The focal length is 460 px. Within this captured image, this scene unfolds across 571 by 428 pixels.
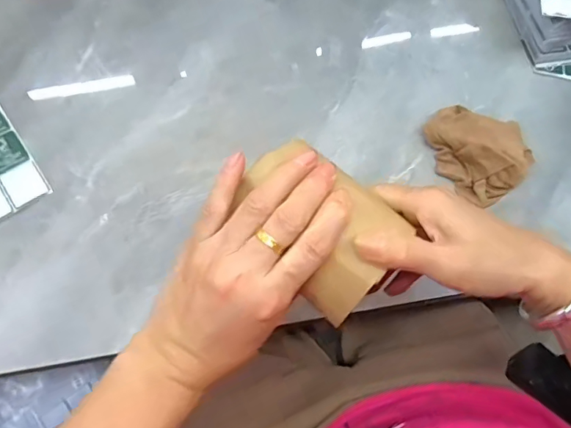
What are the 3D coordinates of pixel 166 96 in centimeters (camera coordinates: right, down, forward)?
(-12.2, -12.4, 49.5)

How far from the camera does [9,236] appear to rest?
1.504 feet

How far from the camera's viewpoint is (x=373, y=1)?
520 millimetres

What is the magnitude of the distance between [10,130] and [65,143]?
0.060 meters

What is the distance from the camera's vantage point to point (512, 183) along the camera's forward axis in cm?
40.9

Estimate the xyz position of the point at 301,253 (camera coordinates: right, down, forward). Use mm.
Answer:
(10, 23, 273)

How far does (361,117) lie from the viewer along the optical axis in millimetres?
481

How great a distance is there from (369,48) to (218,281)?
345 mm

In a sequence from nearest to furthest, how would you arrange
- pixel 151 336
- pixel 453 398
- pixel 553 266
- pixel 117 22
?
pixel 553 266 < pixel 151 336 < pixel 453 398 < pixel 117 22

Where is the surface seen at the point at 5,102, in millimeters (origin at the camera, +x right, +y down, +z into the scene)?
(-284, -117, 508)

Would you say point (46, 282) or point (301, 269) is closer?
point (301, 269)

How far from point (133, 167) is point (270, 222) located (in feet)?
0.800

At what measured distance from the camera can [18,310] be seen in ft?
1.419

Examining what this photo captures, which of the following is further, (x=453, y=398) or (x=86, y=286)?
(x=86, y=286)

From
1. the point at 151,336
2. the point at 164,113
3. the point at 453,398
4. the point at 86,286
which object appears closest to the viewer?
the point at 151,336

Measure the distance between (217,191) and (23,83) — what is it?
34.7 cm

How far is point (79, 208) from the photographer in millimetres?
460

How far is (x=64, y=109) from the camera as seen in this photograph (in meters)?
0.502

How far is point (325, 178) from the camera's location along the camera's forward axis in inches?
11.54

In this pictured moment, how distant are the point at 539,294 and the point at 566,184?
0.701 feet

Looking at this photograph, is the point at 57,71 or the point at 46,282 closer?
the point at 46,282

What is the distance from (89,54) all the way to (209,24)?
13.4cm

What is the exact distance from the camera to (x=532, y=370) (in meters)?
0.318
